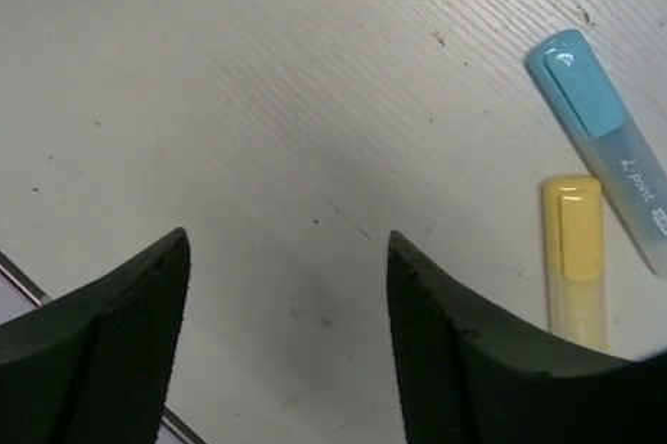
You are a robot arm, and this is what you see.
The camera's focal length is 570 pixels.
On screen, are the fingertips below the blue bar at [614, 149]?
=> yes
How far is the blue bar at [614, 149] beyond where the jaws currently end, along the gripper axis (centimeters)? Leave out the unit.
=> 7.8
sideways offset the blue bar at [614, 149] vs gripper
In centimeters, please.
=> 13.3 to the right
